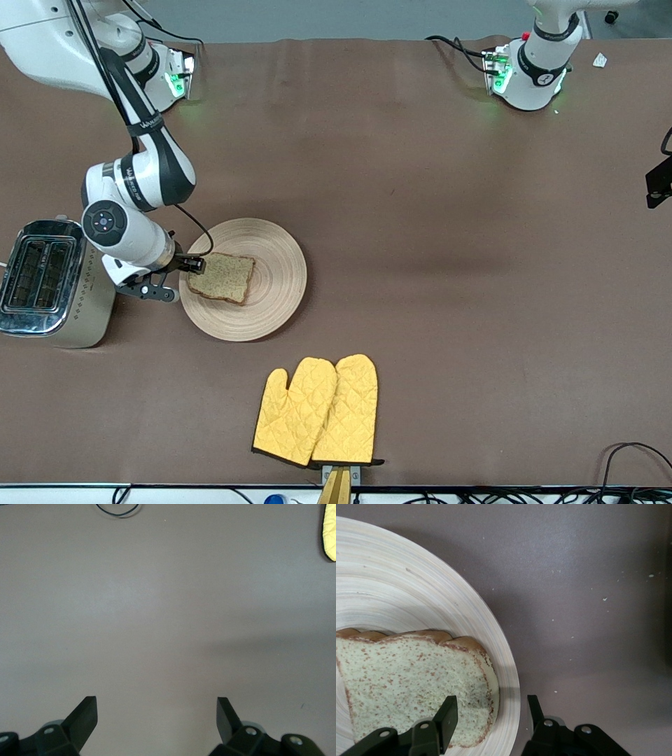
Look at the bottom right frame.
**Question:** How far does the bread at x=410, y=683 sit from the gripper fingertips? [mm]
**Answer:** 75 mm

